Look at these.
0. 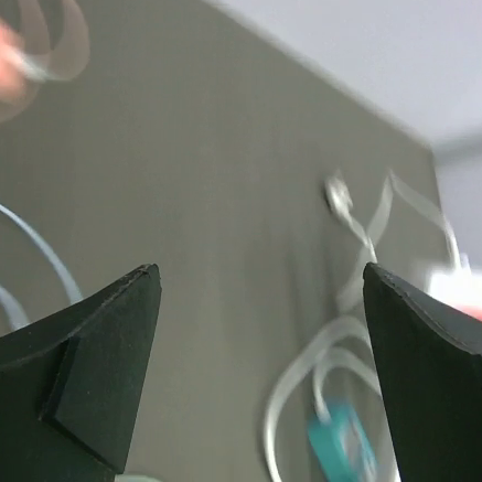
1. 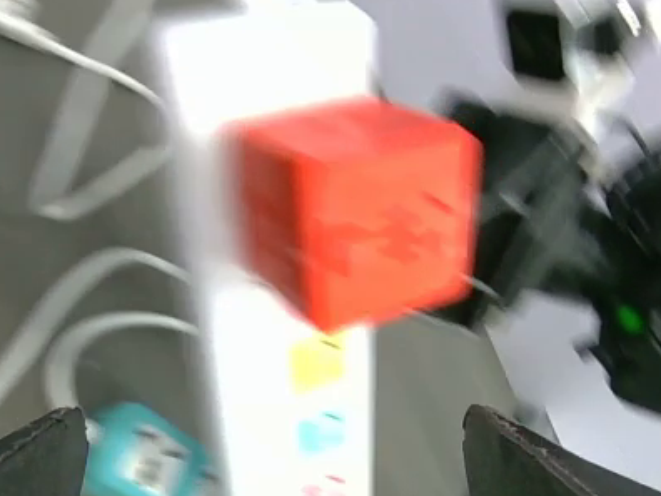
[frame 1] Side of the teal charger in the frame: left.
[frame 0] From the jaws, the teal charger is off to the right as seen in the photo.
